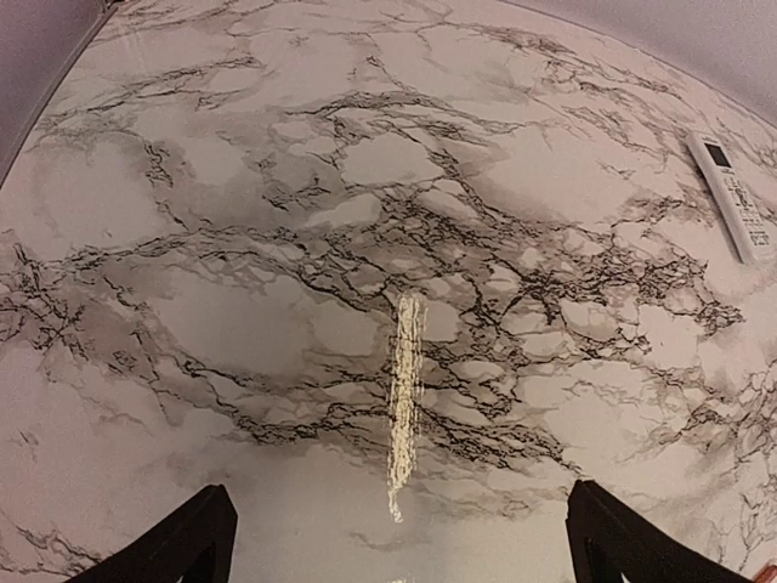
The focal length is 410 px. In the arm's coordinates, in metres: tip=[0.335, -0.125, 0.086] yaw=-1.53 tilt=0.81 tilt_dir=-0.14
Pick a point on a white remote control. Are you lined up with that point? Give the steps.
White remote control: at (741, 213)
Where the gripper would land if it went straight down: (367, 488)
Gap right in the picture: about 0.300 m
Gap up in the picture: about 0.172 m
Picture right, in the arm's axes = (cos(yaw), sin(yaw)) = (cos(-1.53), sin(-1.53)) = (0.041, -0.999)
Picture up, in the arm's axes = (-sin(yaw), cos(yaw)) = (0.999, 0.041)
Move = gap right * picture right + gap up * picture up = 0.300 * (0.041, -0.999) + 0.172 * (0.999, 0.041) = (0.184, -0.293) m
Goal = tip + move = (0.335, -0.125) + (0.184, -0.293) = (0.519, -0.418) m
Length of the move = sqrt(0.184^2 + (-0.293)^2) = 0.346 m
Lined up (within 0.02 m)? 0.346 >= 0.02, so no
